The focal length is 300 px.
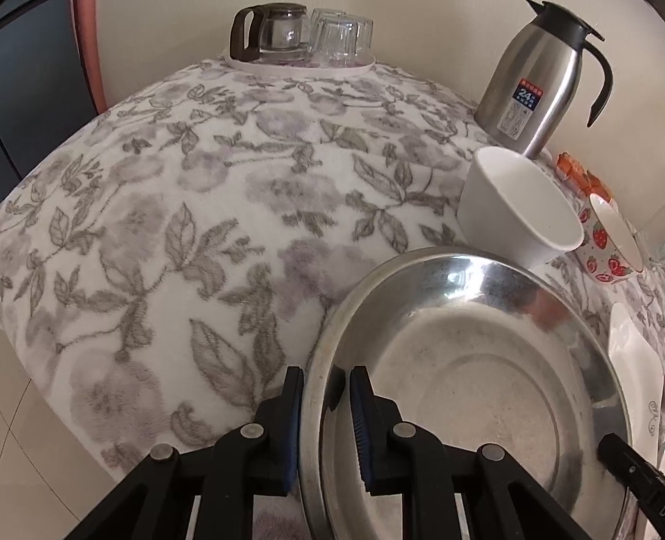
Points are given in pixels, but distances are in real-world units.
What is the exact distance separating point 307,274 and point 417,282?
0.070m

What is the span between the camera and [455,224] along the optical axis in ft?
0.789

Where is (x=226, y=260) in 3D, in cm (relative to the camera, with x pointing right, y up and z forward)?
(-7.0, 0.7, 18.6)

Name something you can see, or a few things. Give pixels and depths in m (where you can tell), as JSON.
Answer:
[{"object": "large steel basin", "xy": [469, 392], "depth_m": 0.146}, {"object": "steel thermos", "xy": [541, 76]}]

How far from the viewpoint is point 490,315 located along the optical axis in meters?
0.180

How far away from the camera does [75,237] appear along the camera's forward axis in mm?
177

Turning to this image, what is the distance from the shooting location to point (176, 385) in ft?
0.453

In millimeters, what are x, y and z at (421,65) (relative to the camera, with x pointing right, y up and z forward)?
(181, 423, 475)

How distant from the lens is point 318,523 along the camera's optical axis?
0.070 m

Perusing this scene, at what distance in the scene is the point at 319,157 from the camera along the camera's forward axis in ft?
0.848

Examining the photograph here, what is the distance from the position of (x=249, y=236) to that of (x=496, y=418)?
20.0 cm

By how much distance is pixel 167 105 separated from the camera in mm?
302

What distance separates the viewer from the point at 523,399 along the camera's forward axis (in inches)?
5.80

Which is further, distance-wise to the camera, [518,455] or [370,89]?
[370,89]

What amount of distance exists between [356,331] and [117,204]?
22.5 cm

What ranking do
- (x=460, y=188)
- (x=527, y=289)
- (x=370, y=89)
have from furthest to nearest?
(x=370, y=89)
(x=460, y=188)
(x=527, y=289)

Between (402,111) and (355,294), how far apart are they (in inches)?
12.93

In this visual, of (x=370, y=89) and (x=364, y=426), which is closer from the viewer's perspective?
(x=364, y=426)
